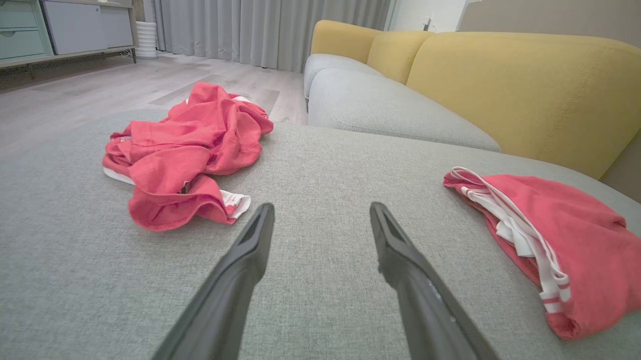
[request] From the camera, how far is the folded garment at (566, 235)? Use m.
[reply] Somewhere near 0.220 m.
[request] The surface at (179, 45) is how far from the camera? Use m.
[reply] Close to 3.236 m.
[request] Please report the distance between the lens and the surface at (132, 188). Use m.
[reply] 0.229 m from the camera.
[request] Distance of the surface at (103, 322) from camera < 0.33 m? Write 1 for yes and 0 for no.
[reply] 1
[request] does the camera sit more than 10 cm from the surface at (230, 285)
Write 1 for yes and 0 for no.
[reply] 0
